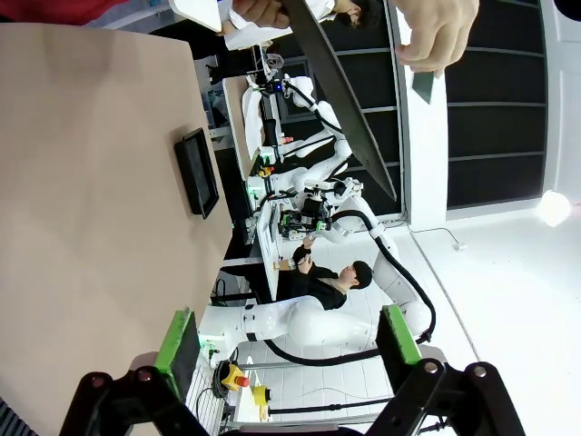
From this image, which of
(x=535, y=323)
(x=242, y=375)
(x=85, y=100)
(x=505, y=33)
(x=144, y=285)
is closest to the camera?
(x=85, y=100)

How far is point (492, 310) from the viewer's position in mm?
3113

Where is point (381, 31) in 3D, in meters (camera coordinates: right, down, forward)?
(1.244, -2.595, 3.824)

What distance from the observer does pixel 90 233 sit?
0.35 m

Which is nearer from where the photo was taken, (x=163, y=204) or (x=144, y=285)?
(x=144, y=285)

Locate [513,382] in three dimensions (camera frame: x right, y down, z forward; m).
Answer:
(2.041, 1.460, 2.258)

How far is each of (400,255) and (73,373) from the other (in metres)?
4.45

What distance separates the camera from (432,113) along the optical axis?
159.90 inches

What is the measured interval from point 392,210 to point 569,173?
10.367ft

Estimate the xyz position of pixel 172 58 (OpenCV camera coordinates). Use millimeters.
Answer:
(-269, -375, 655)

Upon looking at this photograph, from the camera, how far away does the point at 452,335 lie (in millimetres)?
2966

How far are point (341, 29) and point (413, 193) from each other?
8.389 ft

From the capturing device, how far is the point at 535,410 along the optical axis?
1.93 m

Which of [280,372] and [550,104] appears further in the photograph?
[550,104]

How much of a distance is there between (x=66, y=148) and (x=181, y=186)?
0.35 metres

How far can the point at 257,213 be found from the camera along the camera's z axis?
2.07m

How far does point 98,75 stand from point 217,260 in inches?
22.00

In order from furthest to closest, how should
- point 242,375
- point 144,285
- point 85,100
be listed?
point 242,375
point 144,285
point 85,100

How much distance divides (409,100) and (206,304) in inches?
163.25

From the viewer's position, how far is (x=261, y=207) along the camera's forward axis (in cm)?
209.5

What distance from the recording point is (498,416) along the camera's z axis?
0.07 meters

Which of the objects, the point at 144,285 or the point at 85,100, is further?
the point at 144,285

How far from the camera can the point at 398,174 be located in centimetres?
487.1
